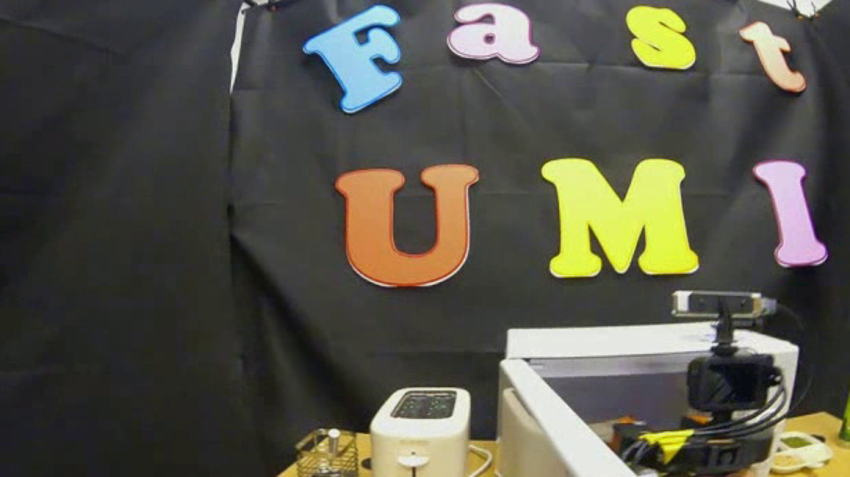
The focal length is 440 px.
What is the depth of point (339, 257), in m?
0.941
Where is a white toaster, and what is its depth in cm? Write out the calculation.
Location: (418, 430)
Endpoints: (371, 455), (467, 455)
Apparent size = 467 − 371 = 96 px
Real size ≈ 11.1 cm
Distance from the camera = focal length × real size ÷ apparent size = 440 × 11.1 ÷ 96 = 50.9 cm
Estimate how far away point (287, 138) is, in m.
0.956
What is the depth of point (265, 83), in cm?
96.2
